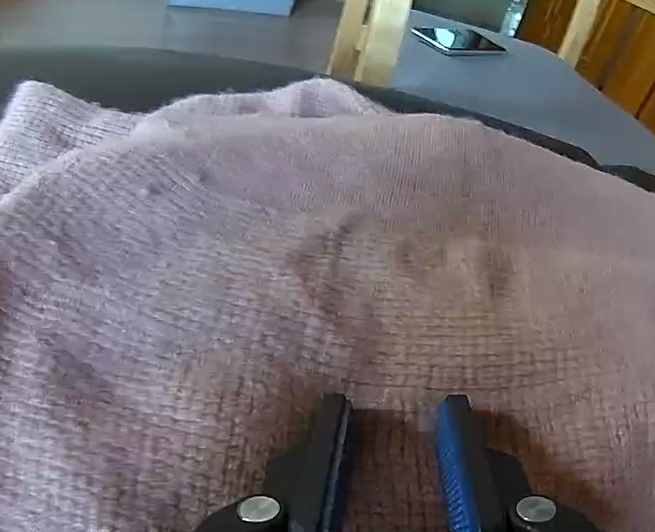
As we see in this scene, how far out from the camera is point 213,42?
1.63 meters

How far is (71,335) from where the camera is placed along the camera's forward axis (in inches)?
4.52

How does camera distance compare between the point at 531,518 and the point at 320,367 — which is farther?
the point at 320,367

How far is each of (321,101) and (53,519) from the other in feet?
0.57

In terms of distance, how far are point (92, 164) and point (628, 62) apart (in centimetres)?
180.0

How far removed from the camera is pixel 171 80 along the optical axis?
0.841 feet

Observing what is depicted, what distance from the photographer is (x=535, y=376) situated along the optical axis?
0.393 feet

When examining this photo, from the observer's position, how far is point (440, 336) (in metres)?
0.13

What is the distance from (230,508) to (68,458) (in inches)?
1.80

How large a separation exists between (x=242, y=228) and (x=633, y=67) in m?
1.73

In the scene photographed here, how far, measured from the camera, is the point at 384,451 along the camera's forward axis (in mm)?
109

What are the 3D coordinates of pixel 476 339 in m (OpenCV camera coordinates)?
(0.038, 0.019, 0.127)

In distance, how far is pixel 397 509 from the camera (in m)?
0.10

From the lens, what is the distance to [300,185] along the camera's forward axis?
157 millimetres

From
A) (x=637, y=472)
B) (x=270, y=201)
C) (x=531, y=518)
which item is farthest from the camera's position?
(x=270, y=201)

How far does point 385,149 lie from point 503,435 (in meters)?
0.10

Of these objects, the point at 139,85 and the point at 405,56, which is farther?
the point at 405,56

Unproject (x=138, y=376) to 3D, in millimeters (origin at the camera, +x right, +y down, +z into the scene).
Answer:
(-44, 25, 112)

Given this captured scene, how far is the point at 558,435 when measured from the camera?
0.360 ft

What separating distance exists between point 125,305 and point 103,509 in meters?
0.05

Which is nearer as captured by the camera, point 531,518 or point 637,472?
point 531,518

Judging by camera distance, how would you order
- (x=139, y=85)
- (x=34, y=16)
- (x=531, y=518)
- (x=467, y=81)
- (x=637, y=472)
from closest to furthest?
(x=531, y=518) < (x=637, y=472) < (x=139, y=85) < (x=467, y=81) < (x=34, y=16)

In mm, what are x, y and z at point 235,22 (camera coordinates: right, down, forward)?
(-371, -924, 1786)
